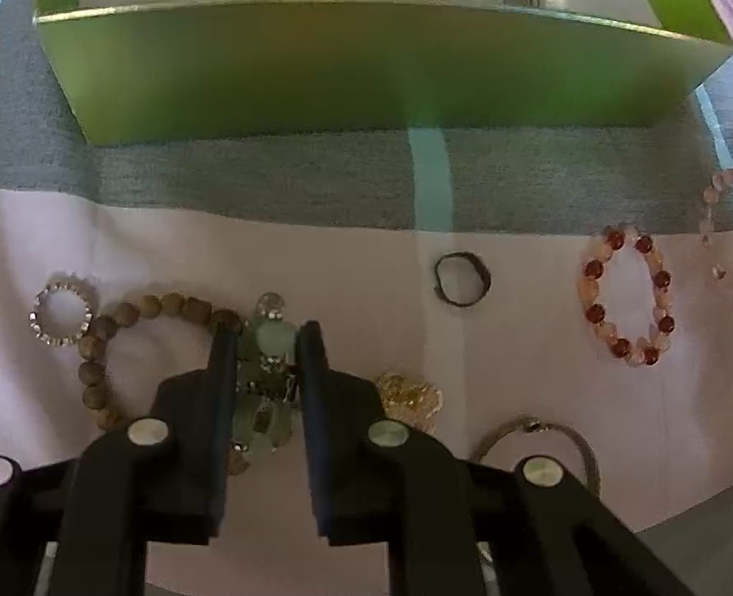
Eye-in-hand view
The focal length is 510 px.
Prompt: How much distance separates the camera from the point at (93, 316)?
Response: 149 mm

Prompt: Any idea how far the point at (93, 316) is from the point at (417, 415)?
Response: 110 mm

Prompt: For the point at (126, 10) and the point at (131, 358), which is farther from the camera?
Response: the point at (131, 358)

Prompt: How far is the point at (512, 114) from where the picture was taken?
Response: 195 mm

